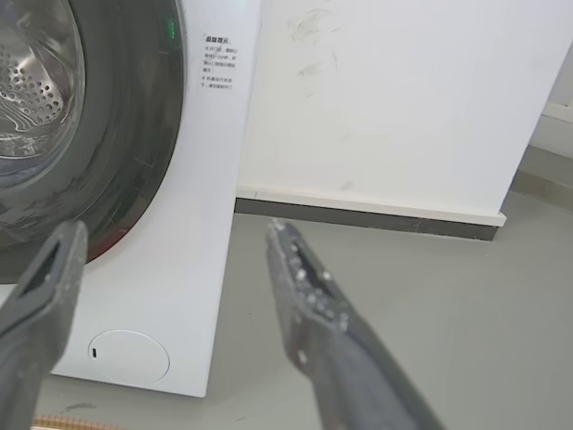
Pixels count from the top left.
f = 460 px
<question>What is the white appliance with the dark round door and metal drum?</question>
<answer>A front-loading washing machine</answer>
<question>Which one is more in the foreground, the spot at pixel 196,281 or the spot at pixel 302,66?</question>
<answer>spot at pixel 196,281</answer>
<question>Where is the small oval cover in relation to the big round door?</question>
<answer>Below the round door</answer>
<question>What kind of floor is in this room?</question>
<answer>It is a smooth, plain grey floor.</answer>
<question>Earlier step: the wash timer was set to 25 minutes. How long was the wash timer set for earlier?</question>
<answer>25 minutes</answer>
